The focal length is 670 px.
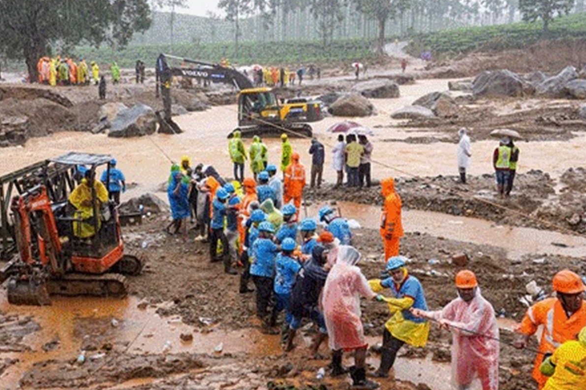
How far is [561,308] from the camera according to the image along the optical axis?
5.71m

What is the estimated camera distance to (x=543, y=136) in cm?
2657

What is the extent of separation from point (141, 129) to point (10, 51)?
16.4 m

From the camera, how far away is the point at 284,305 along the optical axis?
26.3 ft

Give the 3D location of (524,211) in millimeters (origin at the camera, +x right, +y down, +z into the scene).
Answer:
(5122, 372, 14886)

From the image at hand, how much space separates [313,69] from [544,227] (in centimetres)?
4640

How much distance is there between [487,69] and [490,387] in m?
56.3

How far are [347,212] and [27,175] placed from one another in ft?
24.9

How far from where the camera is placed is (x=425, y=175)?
19.9 m

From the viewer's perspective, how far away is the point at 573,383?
15.7ft

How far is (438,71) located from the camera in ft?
199

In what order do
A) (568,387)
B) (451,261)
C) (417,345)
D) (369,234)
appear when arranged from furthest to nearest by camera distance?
(369,234)
(451,261)
(417,345)
(568,387)

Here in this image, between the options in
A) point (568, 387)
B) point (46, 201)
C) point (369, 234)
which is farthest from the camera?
point (369, 234)

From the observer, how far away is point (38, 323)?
351 inches

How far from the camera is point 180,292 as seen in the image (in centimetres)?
1005

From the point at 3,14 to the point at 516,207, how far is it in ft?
110

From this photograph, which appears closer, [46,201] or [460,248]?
[46,201]

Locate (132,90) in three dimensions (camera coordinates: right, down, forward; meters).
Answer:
(-8.98, -5.83, 37.45)

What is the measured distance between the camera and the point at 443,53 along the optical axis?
237ft

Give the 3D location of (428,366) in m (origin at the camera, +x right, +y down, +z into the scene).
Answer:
(1.51, 1.91, 7.47)

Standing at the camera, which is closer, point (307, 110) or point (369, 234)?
point (369, 234)

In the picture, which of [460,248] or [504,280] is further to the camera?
[460,248]

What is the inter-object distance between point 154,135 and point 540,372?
25.8 m
